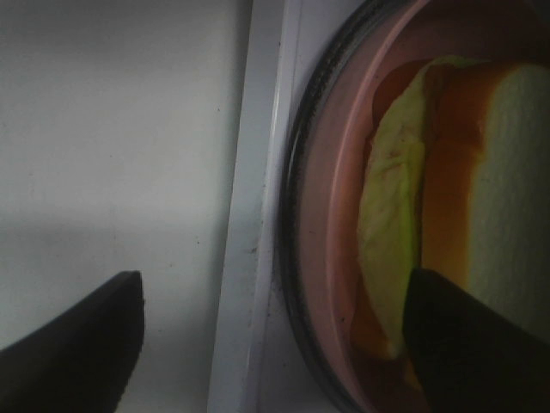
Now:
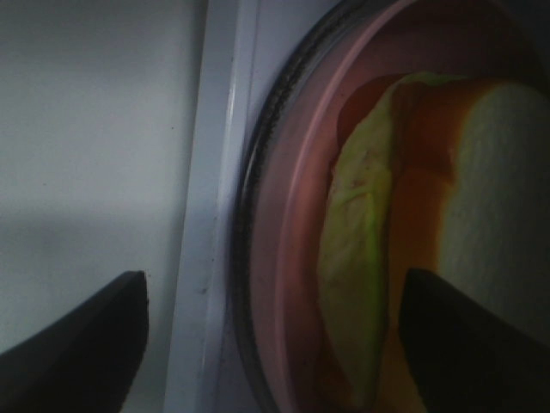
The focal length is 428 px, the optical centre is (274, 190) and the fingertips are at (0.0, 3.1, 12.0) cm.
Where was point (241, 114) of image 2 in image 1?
[286, 93]
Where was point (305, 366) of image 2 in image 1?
[344, 321]
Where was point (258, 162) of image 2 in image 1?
[303, 136]
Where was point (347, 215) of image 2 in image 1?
[384, 183]
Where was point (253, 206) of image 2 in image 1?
[301, 175]
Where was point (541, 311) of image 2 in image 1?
out of view
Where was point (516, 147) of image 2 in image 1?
[538, 122]
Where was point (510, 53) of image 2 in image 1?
[531, 40]
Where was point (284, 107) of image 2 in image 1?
[326, 87]
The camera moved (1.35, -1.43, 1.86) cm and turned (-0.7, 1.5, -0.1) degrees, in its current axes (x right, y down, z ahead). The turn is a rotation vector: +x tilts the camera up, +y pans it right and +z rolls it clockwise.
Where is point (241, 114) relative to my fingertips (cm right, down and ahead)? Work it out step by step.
Same point in image 1: (286, 93)
Lens distortion: small
Corrected for the turn = (286, 93) rotated by (0.7, -1.5, 0.1) degrees = (275, 88)
Shift in x = 275 - 241 = 34 px
Pixels from centre = 275 - 274 = 1 px
Depth = (focal length × move right - pixels from centre × move ahead) / shift = (428 × 1.35 - 1 × 1.86) / 34 = (577.8 - 1.86) / 34 = 575.94 / 34 = 16.9 cm
Right of the camera = (x - centre x) × depth / focal length = (241 - 274) × 16.9 / 428 = -1.3 cm
Down from the camera = (y - centre y) × depth / focal length = (114 - 190) × 16.9 / 428 = -3.0 cm
Offset = (right, down, depth) - fingertips = (-1.3, -3.0, 16.9) - (0.0, 3.1, 12.0) = (-1.3, -6.1, 4.9) cm
If I closed now, would that point be between the fingertips? no
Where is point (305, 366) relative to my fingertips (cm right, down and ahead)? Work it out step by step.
Same point in image 1: (344, 321)
Lens distortion: small
Corrected for the turn = (344, 321) rotated by (0.7, -1.5, 0.1) degrees = (332, 315)
Shift in y = 315 - 366 = -51 px
Pixels from centre = 315 - 190 = 125 px
Depth = (focal length × move down - pixels from centre × move ahead) / shift = (428 × (-1.43) - 125 × 1.86) / (-51) = (-612.04 - 232.5) / (-51) = -844.54 / (-51) = 16.6 cm
Right of the camera = (x - centre x) × depth / focal length = (305 - 274) × 16.6 / 428 = 1.2 cm
Down from the camera = (y - centre y) × depth / focal length = (366 - 190) × 16.6 / 428 = 6.8 cm
Offset = (right, down, depth) - fingertips = (1.2, 6.8, 16.6) - (0.0, 3.1, 12.0) = (1.2, 3.7, 4.6) cm
If I closed now, would that point be between the fingertips? no
